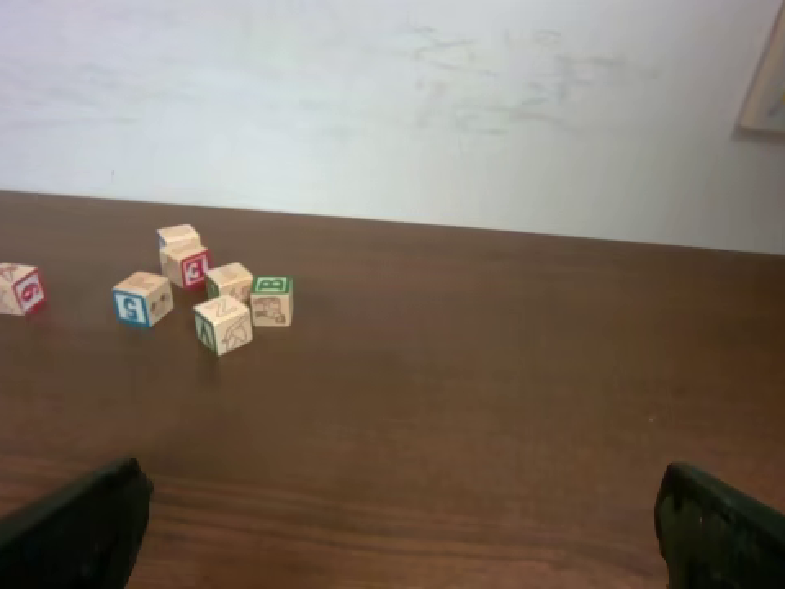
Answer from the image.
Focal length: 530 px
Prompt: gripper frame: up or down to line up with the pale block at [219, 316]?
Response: Down

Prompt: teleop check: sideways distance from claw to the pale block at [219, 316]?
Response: Left 13.1 centimeters

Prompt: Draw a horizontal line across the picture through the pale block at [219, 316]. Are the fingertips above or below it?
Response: Below

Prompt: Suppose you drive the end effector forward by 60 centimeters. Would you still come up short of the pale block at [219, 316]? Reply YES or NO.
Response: NO

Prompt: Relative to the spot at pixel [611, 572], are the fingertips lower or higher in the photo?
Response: Higher

